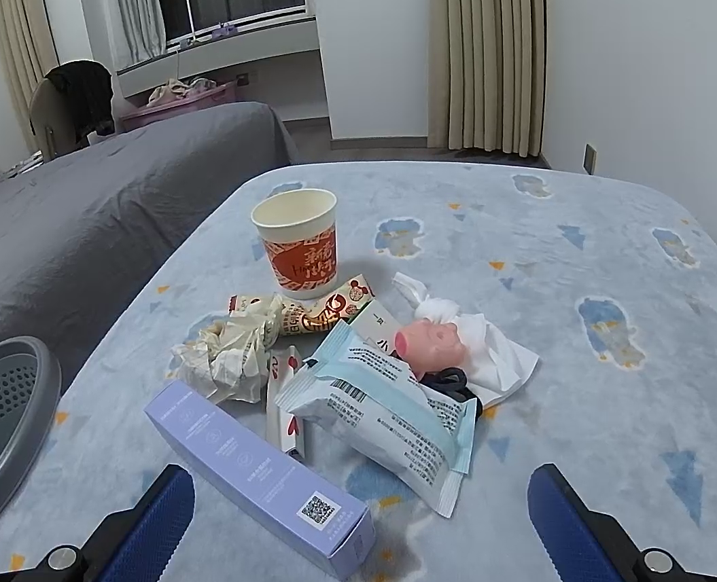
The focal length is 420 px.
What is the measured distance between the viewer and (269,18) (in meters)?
2.27

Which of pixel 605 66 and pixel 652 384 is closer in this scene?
pixel 652 384

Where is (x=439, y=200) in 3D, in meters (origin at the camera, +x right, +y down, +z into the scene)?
(0.099, -0.115, 0.509)

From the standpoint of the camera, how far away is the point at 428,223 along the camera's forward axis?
462 millimetres

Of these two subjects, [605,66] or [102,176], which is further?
[605,66]

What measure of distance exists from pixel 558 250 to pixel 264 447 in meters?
0.35

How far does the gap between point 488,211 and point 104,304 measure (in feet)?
2.05

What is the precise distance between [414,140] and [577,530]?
7.070 feet

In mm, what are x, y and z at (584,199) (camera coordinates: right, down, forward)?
(301, -135, 500)

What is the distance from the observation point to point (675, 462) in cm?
19.7

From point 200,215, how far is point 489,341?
0.80 meters

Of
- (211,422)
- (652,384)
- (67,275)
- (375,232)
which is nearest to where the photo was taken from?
(211,422)

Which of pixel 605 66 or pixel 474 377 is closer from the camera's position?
pixel 474 377

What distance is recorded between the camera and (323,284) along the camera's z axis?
36.6cm

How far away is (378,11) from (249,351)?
1.99m

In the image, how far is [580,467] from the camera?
20.9cm

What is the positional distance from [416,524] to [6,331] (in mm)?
606

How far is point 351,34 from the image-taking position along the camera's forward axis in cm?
177.4

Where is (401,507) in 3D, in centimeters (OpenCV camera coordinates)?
(2.4, 11.8, 20.6)

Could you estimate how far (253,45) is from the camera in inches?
80.04

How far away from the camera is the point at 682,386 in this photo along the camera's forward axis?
0.802 ft

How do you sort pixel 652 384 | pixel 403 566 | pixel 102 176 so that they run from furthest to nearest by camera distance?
pixel 102 176, pixel 652 384, pixel 403 566

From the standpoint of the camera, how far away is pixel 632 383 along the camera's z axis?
0.25 m
